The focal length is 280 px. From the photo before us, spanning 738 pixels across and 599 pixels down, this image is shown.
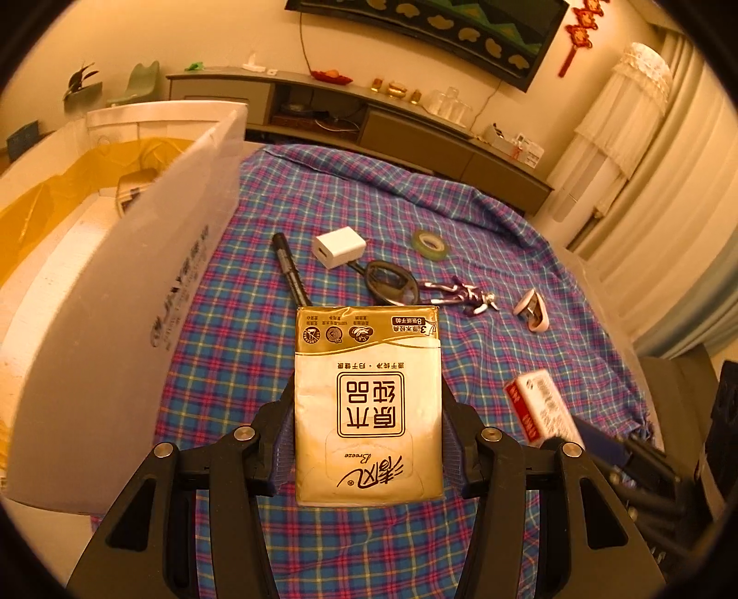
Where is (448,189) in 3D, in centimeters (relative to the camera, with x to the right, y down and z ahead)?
(13.3, -18.6, 41.5)

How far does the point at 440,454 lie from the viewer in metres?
0.085

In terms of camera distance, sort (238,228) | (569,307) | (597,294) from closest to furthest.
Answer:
(238,228) < (569,307) < (597,294)

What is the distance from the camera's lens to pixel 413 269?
309mm

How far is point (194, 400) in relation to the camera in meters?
0.158

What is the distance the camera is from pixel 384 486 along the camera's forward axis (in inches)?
3.08

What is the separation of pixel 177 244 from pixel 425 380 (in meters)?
0.157

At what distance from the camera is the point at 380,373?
89mm

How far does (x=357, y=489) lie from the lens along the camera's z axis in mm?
78

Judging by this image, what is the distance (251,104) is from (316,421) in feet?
5.225

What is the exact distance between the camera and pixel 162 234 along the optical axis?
0.395ft

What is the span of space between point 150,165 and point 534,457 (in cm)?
38.8

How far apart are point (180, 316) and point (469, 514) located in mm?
255

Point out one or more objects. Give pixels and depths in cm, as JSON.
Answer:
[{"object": "yellow bag", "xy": [369, 411], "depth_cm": 8.6}, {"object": "plaid cloth", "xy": [258, 369], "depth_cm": 18.9}, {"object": "white charger", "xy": [339, 248], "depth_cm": 26.3}, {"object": "pink-white stapler", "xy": [533, 310], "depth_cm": 31.5}, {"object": "black marker", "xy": [288, 272], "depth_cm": 23.6}, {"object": "white container box", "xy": [139, 286], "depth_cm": 10.7}]

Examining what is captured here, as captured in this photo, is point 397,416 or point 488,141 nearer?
point 397,416

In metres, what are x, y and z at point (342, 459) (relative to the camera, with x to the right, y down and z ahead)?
(-0.007, 0.049, 0.082)

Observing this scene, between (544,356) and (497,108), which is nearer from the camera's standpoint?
(544,356)

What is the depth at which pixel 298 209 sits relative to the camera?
31.4cm
